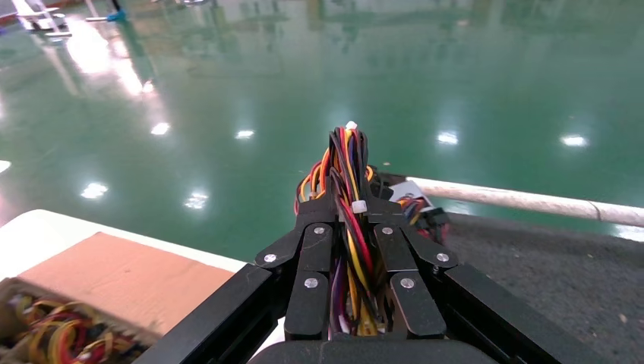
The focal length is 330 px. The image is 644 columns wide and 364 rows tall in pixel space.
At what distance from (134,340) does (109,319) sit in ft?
0.158

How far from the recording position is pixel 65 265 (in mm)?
502

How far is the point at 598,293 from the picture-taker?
16.92 inches

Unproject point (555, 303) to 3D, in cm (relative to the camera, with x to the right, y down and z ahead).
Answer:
(30.0, 15.4, 42.6)

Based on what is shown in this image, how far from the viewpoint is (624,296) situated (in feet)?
1.390

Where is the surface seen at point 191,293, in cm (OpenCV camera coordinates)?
(-18.3, 14.9, 45.6)

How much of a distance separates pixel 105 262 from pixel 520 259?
62.2 centimetres

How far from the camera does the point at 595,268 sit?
1.501 feet

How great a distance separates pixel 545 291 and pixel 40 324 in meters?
0.663

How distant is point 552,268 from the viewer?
463 millimetres

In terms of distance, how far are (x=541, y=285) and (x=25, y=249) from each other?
114.9 centimetres

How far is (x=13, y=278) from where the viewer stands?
1.596ft

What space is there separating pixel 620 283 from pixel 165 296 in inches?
24.18

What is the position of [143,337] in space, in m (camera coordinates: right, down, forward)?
(-0.227, 0.191, 0.413)

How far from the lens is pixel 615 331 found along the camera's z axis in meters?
0.393

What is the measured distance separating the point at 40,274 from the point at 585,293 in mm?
768

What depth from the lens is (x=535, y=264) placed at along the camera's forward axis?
47.0cm

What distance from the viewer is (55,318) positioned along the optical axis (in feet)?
1.386
